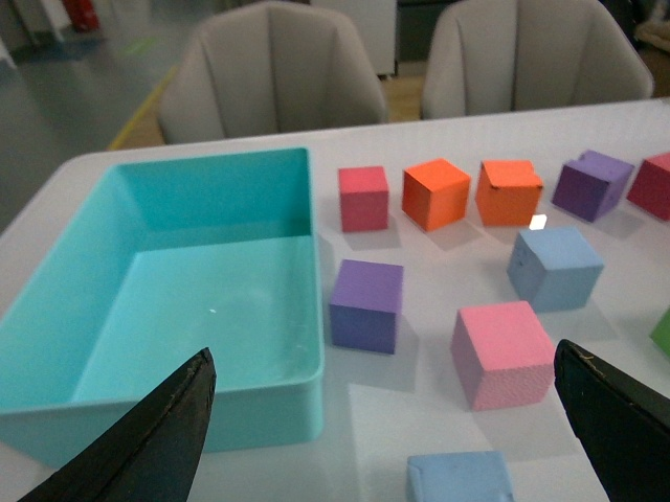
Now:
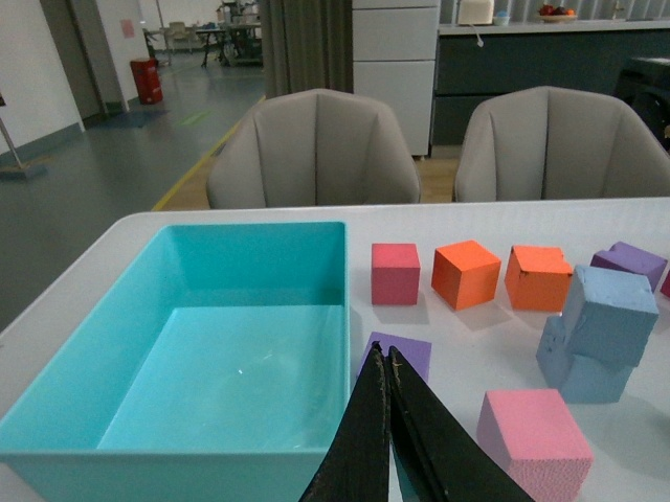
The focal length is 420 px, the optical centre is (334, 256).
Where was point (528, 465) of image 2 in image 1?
[499, 375]
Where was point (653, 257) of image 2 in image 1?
[621, 164]
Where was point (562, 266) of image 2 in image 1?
[532, 178]
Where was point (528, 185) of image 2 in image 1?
[497, 97]
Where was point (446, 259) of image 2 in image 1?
[415, 180]
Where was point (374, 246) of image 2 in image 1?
[340, 171]
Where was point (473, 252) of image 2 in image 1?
[443, 171]
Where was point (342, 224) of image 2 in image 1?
[305, 150]
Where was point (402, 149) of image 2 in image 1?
[365, 65]
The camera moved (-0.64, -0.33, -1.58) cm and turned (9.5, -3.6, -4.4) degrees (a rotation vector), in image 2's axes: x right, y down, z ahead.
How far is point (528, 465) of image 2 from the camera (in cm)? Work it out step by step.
In image 1: (499, 375)
Lens distortion: small
Without the rotation = (499, 375) rotated by (-9.5, 3.6, 4.4) degrees = (529, 474)
Parallax in y = 474 − 465 = 9 px, too small to triangulate
Estimated depth ≈ 28.4 cm
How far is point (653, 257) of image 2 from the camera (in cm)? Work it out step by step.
In image 1: (621, 164)
Lens distortion: small
Without the rotation = (621, 164) rotated by (-9.5, 3.6, 4.4) degrees = (659, 256)
Parallax in x = 659 − 653 = 6 px, too small to triangulate
Estimated depth ≈ 49.8 cm
